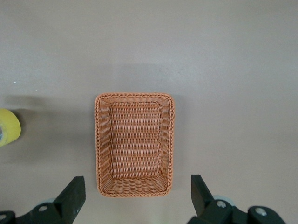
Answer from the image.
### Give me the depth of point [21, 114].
~0.600 m

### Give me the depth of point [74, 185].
~0.131 m

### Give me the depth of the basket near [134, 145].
~0.624 m

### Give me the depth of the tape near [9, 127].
~0.543 m

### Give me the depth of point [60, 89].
~0.594 m

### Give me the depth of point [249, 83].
~0.612 m

